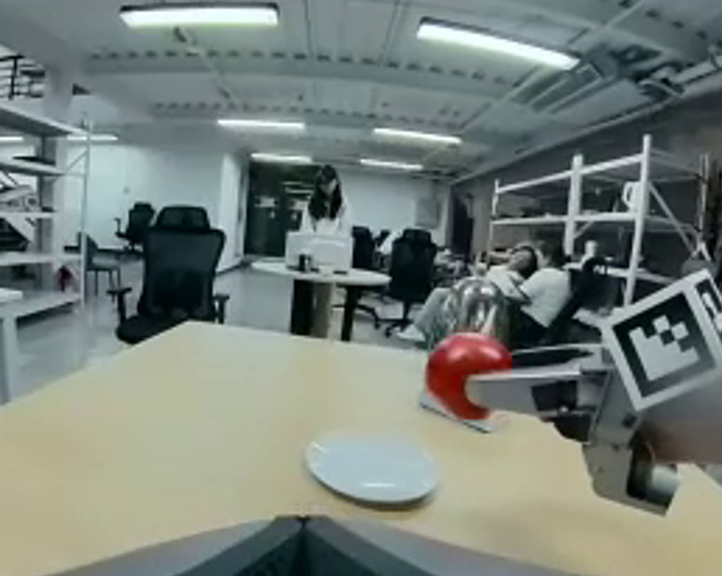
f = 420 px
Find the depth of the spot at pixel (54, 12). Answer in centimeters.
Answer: 277.6
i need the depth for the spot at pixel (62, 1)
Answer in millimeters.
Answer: 2638
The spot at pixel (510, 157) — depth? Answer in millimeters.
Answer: 5285
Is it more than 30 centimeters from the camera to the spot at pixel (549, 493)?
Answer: yes
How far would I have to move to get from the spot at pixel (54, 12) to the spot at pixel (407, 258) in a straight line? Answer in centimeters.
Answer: 416.9
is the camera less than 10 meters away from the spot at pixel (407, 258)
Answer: yes
